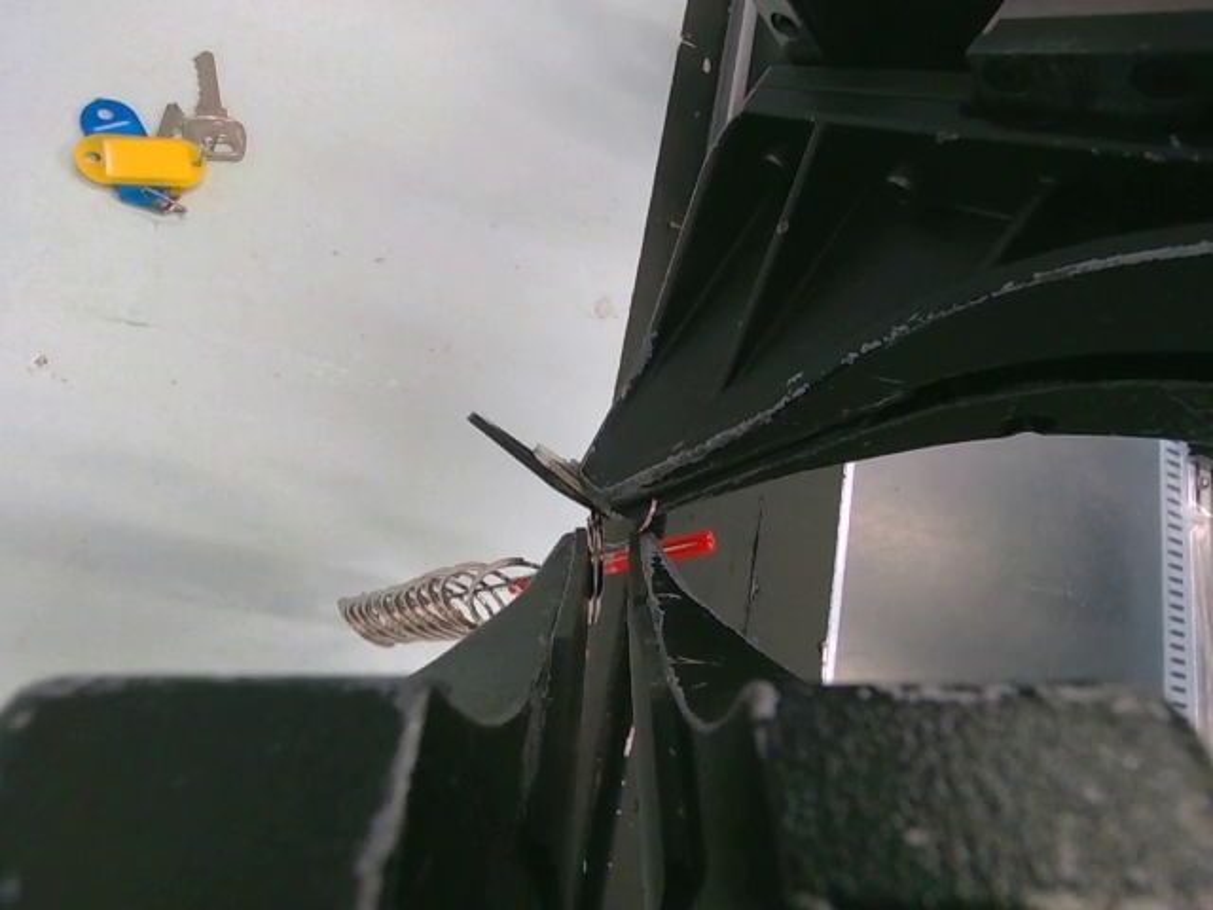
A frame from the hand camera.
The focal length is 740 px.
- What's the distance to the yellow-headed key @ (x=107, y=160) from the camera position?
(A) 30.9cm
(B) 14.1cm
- A
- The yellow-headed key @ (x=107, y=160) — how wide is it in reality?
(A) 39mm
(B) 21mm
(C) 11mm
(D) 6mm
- B
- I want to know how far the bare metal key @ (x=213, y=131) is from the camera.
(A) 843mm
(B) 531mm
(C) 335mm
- C
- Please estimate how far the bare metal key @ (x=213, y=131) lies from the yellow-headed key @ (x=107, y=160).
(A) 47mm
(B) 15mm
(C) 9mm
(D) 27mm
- A
